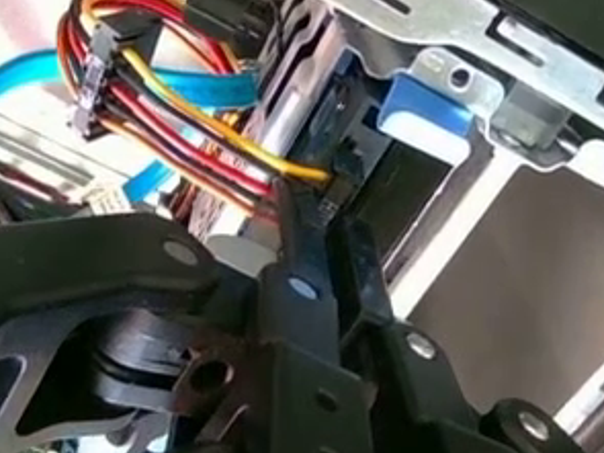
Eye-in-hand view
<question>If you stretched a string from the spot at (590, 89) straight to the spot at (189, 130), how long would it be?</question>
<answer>0.070 m</answer>
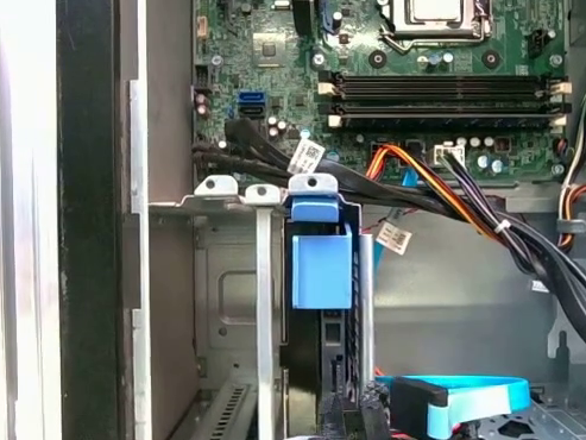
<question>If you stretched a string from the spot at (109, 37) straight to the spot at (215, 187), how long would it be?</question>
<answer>0.057 m</answer>
